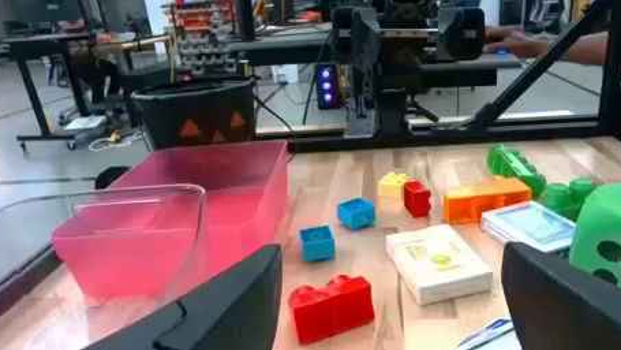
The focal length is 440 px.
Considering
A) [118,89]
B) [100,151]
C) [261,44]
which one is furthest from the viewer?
[118,89]

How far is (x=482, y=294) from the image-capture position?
1.181 feet

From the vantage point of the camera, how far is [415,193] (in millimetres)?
500

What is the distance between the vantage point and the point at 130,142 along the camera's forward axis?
3.65 meters

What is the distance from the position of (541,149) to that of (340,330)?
49.7cm

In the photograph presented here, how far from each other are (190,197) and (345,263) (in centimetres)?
15.9

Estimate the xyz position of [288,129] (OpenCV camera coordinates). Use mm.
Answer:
(-38, -85, 837)

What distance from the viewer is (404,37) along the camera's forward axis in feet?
1.82

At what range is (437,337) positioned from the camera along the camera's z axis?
12.64 inches

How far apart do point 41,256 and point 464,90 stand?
1015 mm

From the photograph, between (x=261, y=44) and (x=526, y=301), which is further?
(x=261, y=44)

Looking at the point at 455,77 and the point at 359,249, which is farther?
the point at 455,77

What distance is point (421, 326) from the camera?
13.18 inches

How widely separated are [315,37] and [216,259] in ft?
3.17

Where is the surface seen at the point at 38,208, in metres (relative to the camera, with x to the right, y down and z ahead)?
(-0.240, 0.030, 0.416)

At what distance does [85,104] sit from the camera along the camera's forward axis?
3828 millimetres

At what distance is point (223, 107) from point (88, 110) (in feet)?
12.07

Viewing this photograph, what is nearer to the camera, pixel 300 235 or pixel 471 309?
pixel 471 309

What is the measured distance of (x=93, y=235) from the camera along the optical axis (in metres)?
0.40

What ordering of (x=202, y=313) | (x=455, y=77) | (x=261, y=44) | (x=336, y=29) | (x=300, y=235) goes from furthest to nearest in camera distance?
(x=261, y=44) → (x=455, y=77) → (x=336, y=29) → (x=300, y=235) → (x=202, y=313)

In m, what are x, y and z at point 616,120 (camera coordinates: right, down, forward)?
(0.498, -0.089, 0.671)

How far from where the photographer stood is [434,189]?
57.1 cm

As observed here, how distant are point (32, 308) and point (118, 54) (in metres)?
4.43
